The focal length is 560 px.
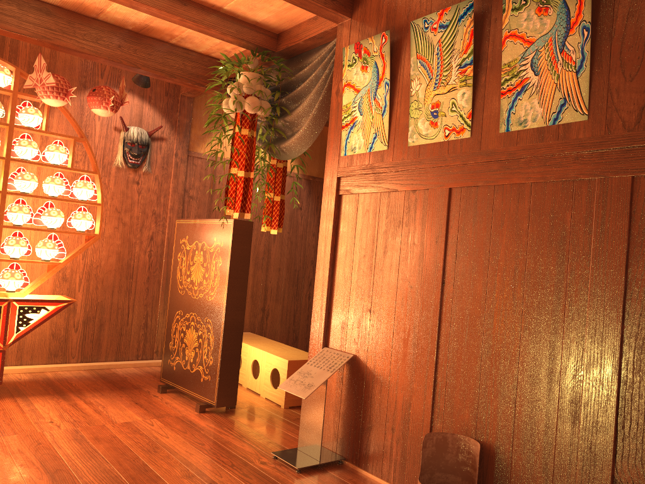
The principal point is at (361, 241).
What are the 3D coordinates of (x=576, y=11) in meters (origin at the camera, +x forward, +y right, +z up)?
(2.05, 0.79, 0.85)

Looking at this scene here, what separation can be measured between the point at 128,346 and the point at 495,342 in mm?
3605

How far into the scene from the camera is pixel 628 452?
5.98 feet

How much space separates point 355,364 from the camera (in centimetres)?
289

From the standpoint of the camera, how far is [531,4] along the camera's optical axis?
2188 mm

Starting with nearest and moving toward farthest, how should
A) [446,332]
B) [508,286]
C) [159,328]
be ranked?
1. [508,286]
2. [446,332]
3. [159,328]

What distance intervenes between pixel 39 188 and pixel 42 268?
62 cm

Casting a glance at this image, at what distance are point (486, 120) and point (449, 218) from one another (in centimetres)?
46

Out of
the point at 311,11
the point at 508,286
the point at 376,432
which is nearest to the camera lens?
the point at 508,286

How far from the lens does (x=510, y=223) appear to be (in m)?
2.25

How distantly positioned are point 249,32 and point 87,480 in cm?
273

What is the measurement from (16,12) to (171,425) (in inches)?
107

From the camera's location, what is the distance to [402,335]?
2.65 meters

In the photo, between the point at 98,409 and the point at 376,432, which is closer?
the point at 376,432

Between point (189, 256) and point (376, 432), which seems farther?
point (189, 256)

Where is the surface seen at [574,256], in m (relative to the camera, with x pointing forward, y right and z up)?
(2.03, 0.78, -0.05)

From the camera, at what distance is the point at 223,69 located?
12.1 ft

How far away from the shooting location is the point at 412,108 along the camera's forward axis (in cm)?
268

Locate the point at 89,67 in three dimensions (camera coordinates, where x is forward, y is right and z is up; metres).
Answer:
(4.51, -2.20, 1.41)

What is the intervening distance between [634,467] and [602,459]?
10 cm

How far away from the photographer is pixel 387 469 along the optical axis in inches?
104

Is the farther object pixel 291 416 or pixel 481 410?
pixel 291 416

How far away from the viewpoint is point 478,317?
2325mm
